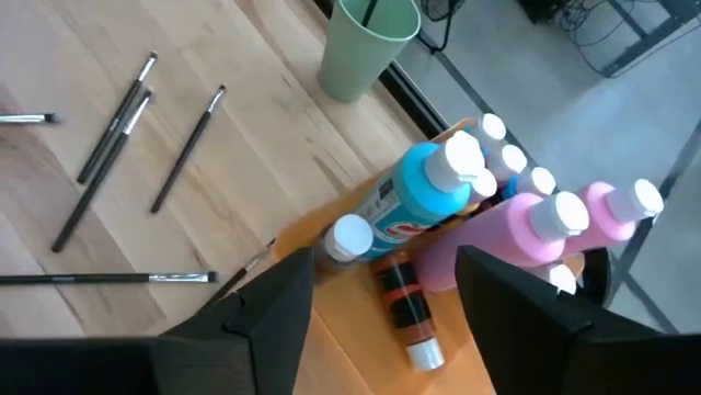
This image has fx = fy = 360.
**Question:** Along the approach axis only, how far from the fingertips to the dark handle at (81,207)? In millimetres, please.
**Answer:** Ignoring sideways offset, the dark handle at (81,207) is ahead of the fingertips along the tool axis by 145 mm.

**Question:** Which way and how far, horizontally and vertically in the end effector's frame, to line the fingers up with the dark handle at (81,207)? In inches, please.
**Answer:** The sideways and vertical offset from the gripper's axis to the dark handle at (81,207) is 8.5 in left and 1.7 in down.

